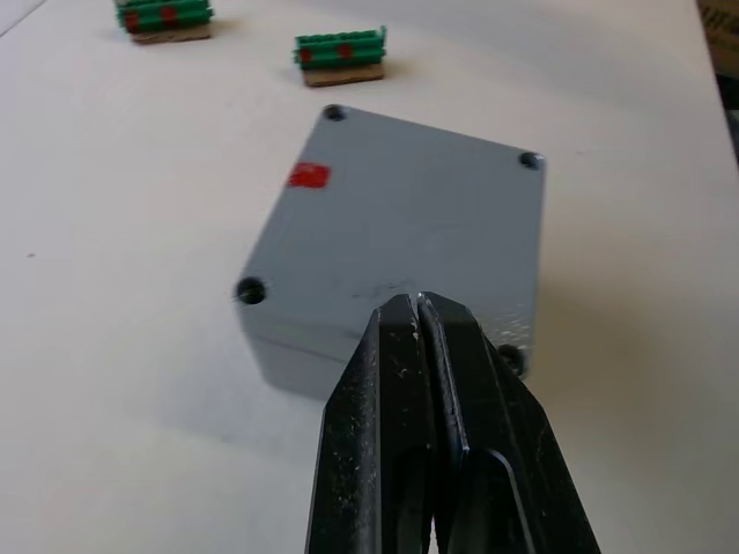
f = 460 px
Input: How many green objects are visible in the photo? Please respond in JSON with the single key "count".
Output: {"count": 2}
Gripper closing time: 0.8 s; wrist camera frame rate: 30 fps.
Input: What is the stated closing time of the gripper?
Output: 0.8 s
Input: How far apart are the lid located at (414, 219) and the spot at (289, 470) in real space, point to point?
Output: 8.5 centimetres.
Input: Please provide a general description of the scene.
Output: A grey box with dark recessed holes at its corners and a red mark on top rests on a pale surface. Behind it are two green objects with red spots, each on a brown base. The black jaws of a gripper extend into the view from the bottom edge.
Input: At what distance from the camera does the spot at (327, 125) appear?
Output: 14.2 centimetres.
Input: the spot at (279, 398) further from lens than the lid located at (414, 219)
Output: Yes.
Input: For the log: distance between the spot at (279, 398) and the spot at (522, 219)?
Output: 9.5 centimetres.
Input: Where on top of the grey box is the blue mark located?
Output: The mark is red, near the upper-left edge.
